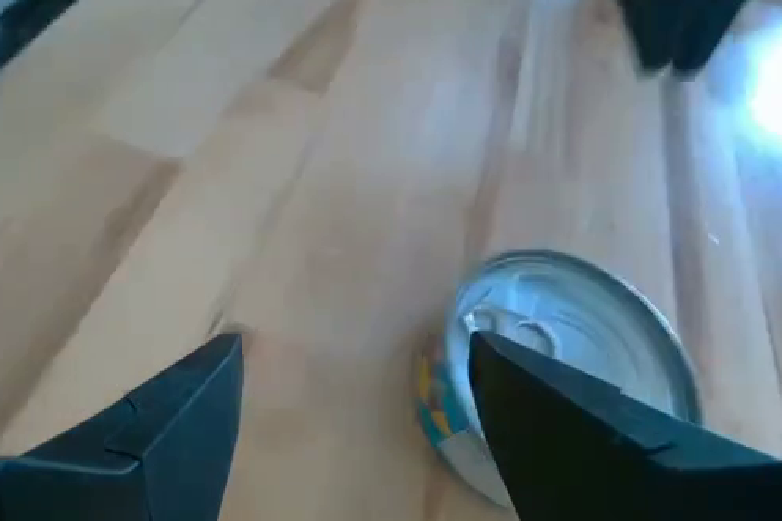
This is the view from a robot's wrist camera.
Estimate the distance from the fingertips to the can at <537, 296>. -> 9.3 centimetres.
